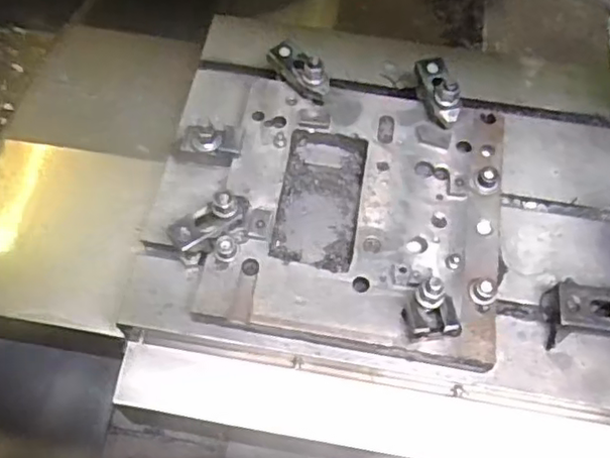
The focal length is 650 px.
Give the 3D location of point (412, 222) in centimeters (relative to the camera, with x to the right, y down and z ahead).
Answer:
(13.1, -0.8, 79.0)

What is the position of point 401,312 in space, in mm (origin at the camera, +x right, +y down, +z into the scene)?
(110, 94, 737)

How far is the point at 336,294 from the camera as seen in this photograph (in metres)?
0.747

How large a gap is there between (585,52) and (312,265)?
1.078 metres

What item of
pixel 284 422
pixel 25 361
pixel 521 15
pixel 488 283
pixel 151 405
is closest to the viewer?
pixel 488 283

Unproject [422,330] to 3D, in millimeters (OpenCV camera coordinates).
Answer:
(126, 108, 695)

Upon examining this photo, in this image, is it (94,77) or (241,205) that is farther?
(94,77)

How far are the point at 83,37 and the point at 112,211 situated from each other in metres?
0.328

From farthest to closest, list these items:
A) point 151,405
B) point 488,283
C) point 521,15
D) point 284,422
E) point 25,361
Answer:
point 521,15 → point 25,361 → point 284,422 → point 151,405 → point 488,283

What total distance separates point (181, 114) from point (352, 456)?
0.543 metres

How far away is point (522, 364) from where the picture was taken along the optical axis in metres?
0.739

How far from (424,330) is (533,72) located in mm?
449

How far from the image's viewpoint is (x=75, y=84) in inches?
38.66

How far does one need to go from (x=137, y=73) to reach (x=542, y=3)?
97.8 cm

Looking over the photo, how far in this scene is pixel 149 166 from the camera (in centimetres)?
90.4

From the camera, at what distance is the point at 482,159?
0.841 m

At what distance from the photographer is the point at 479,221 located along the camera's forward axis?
0.794 m

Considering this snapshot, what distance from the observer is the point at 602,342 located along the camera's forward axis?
2.502ft

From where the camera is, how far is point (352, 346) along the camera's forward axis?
72.8cm

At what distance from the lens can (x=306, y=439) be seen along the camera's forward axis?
2.981 ft

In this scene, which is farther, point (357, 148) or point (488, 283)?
point (357, 148)

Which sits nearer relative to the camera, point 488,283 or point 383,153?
point 488,283

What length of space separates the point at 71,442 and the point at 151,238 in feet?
1.901
